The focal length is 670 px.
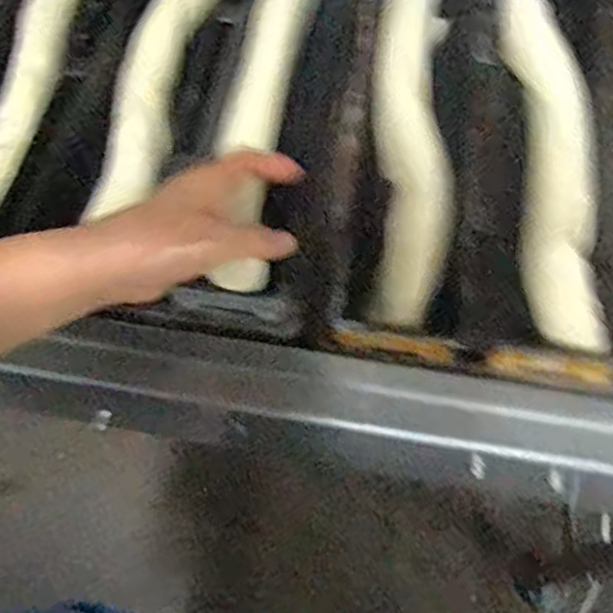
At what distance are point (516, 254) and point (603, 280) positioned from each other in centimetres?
6.6

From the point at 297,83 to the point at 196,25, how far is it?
11.5cm

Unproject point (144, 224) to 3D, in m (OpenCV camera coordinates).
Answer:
(-0.092, -0.049, 0.381)

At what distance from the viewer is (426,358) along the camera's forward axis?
1.549 feet

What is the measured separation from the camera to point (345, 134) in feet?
1.826

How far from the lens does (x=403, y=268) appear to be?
0.495 metres

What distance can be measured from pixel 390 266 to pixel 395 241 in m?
0.025

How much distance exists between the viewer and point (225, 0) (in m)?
0.611

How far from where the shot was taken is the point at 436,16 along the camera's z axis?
0.625 m

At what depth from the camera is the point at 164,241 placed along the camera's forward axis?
0.383 metres

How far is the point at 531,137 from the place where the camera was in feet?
1.773

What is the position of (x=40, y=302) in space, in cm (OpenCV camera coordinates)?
(-14.7, -0.4, 37.5)

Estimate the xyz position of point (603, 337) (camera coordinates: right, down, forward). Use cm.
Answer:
(20.8, 1.9, 46.2)

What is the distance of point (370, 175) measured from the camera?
1.767 ft

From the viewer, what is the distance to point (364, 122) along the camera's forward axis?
21.93 inches
